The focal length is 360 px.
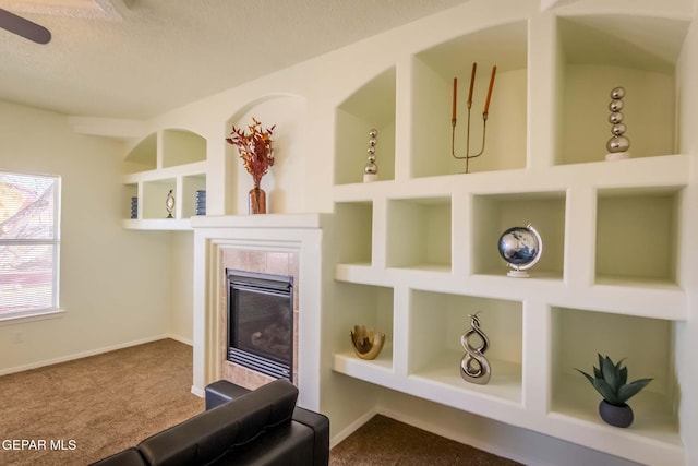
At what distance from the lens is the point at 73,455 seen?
2221mm

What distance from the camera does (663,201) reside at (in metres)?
1.86

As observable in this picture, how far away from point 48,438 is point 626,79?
4.22 metres

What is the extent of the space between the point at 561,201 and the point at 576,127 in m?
0.44

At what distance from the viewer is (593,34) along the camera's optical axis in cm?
181

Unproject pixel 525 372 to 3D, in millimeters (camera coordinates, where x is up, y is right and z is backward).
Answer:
(-676, 853, -1729)

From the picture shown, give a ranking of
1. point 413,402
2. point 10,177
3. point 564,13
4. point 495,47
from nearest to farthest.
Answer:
point 564,13
point 495,47
point 413,402
point 10,177

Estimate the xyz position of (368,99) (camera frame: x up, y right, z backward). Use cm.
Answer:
(95, 14, -254)

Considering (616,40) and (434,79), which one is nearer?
(616,40)

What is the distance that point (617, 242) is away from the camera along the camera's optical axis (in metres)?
1.97

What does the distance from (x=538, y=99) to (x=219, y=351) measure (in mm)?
2913

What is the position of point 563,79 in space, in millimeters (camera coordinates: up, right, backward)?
(880, 1226, -2043)

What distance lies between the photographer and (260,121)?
3.06 meters

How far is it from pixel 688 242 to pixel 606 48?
3.64 ft

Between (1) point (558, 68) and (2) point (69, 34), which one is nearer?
(1) point (558, 68)

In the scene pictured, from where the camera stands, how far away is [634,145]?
6.35 feet

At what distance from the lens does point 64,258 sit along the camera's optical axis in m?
3.84

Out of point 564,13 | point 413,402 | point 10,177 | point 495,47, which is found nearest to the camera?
point 564,13

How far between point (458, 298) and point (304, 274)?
107cm

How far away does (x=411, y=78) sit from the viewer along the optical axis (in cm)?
215

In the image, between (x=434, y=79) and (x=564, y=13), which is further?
(x=434, y=79)

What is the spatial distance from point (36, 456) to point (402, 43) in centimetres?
341

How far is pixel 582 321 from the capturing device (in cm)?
204
